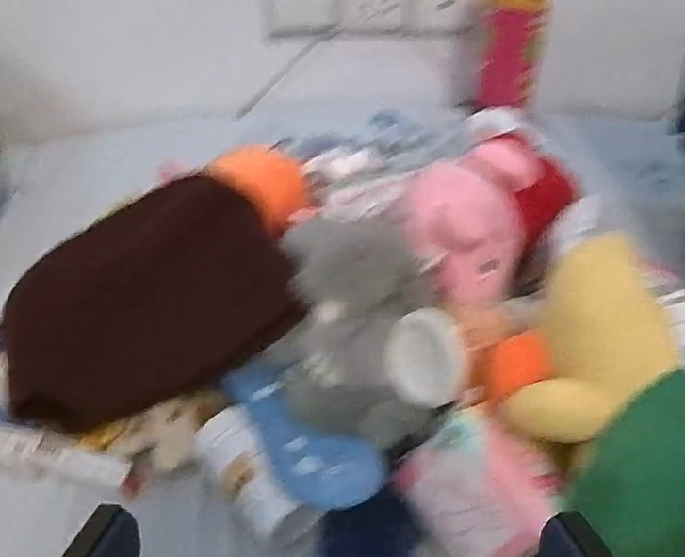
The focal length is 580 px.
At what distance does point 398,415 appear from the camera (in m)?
0.31

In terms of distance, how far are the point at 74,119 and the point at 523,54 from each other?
54.3 cm

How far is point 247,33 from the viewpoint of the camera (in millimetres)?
640

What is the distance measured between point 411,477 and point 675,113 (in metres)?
0.75

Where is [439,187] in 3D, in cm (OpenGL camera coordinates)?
(6.2, 6.0, -37.0)

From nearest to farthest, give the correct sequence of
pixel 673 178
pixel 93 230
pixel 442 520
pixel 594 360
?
pixel 594 360
pixel 442 520
pixel 93 230
pixel 673 178

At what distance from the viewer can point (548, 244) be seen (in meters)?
0.39

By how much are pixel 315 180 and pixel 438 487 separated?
337 millimetres

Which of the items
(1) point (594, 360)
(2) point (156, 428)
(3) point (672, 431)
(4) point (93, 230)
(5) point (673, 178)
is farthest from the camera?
(5) point (673, 178)

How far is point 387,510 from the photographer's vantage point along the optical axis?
12.56 inches

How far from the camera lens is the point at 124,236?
1.209 feet

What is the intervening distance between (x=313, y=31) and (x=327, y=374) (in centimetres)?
49.2

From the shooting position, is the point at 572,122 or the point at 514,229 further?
the point at 572,122

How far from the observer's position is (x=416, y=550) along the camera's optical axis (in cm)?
30.5

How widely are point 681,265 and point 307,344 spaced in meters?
0.41

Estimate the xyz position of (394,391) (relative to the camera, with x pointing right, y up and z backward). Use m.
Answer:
(0.028, -0.060, -0.305)

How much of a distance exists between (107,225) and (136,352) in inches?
4.37

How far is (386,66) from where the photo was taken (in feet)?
2.26

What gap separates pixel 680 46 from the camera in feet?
2.23

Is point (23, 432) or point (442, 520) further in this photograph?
point (23, 432)

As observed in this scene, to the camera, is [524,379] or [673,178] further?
[673,178]

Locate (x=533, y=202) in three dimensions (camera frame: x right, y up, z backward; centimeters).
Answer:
(13.9, 5.8, -40.7)

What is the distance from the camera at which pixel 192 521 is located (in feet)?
1.04
